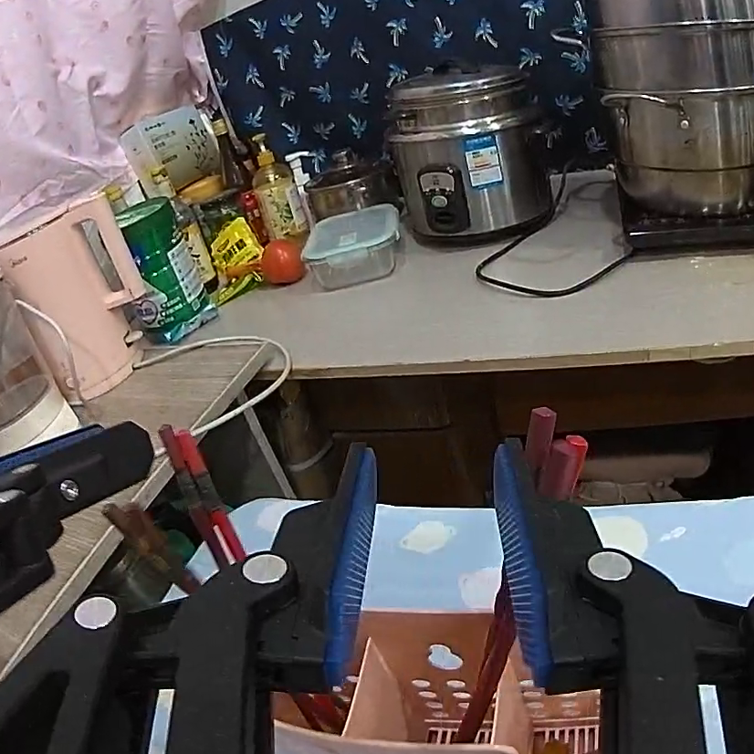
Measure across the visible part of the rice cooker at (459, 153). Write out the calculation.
Physical size ≈ 23.5 cm
Endpoints: (396, 167), (545, 136)
Apparent size = sqrt((545 - 396)^2 + (167 - 136)^2) = 152 px
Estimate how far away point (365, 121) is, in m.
1.134
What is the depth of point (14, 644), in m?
0.305
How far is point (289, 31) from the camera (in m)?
1.045
